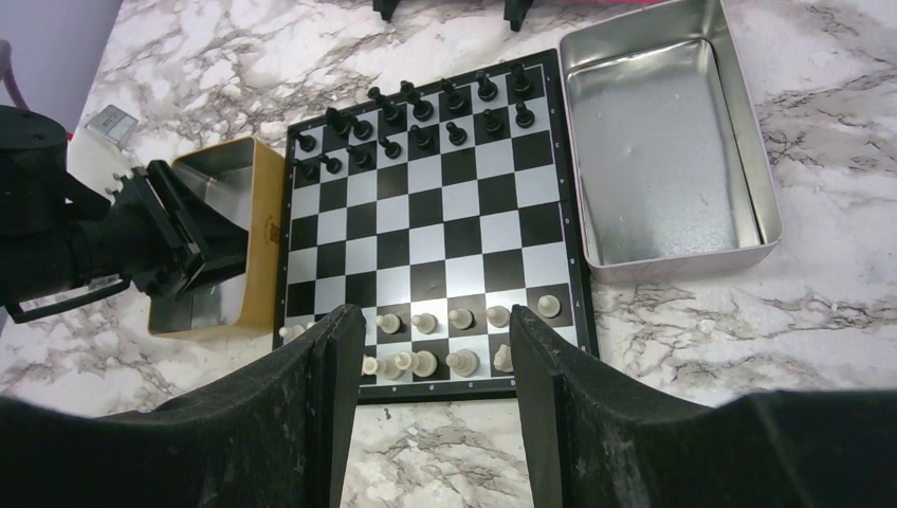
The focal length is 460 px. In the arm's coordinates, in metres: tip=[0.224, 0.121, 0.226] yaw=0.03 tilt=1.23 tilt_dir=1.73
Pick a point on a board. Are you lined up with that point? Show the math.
Board: pixel (437, 232)
Spot straight below the gripper: (549, 369)
Gap right in the picture ≈ -0.080 m
Gap up in the picture ≈ 0.113 m
Picture right, in the arm's axes = (cos(yaw), sin(yaw)) = (cos(0.03), sin(0.03)) = (1.000, 0.030)
Picture up, in the arm's axes = (-sin(yaw), cos(yaw)) = (-0.030, 1.000)
Move = gap right × picture right + gap up × picture up = -0.080 × (1.000, 0.030) + 0.113 × (-0.030, 1.000) = (-0.083, 0.111) m
Goal = tip + move = (0.224, 0.121) + (-0.083, 0.111) = (0.141, 0.232) m
Length of the move = √((-0.083)² + 0.111²) = 0.139 m
Lined up (within 0.02 m)? 0.139 ≥ 0.02, so no
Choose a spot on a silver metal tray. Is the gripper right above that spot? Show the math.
Silver metal tray: pixel (680, 219)
Spot straight below the gripper: (549, 369)
Gap right in the picture ≈ 0.103 m
Gap up in the picture ≈ 0.100 m
Picture right, in the arm's axes = (cos(yaw), sin(yaw)) = (cos(0.03), sin(0.03)) = (1.000, 0.030)
Picture up, in the arm's axes = (-sin(yaw), cos(yaw)) = (-0.030, 1.000)
Move = gap right × picture right + gap up × picture up = 0.103 × (1.000, 0.030) + 0.100 × (-0.030, 1.000) = (0.100, 0.103) m
Goal = tip + move = (0.224, 0.121) + (0.100, 0.103) = (0.324, 0.224) m
Length of the move = √(0.100² + 0.103²) = 0.144 m
Lined up (within 0.02 m)? 0.144 ≥ 0.02, so no
